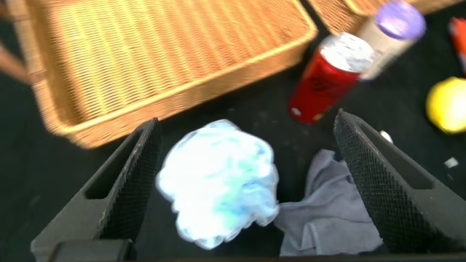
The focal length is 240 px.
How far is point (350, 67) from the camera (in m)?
0.249
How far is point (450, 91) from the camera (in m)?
0.362
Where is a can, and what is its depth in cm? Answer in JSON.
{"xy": [344, 54], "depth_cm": 25.4}
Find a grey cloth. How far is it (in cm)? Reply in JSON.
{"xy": [325, 224], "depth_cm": 30.1}
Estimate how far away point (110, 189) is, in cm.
8.2
